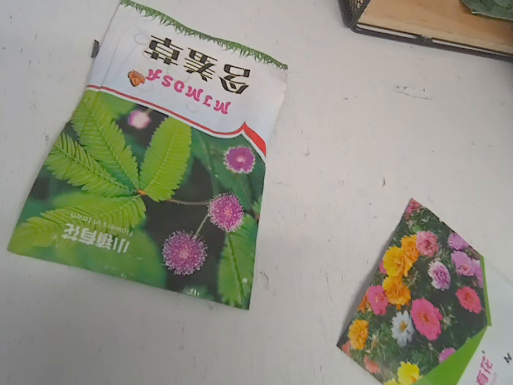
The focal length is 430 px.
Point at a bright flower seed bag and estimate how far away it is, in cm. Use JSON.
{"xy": [145, 199], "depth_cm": 20.7}
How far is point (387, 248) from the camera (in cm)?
24.8
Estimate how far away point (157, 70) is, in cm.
24.3
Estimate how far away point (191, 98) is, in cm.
24.3
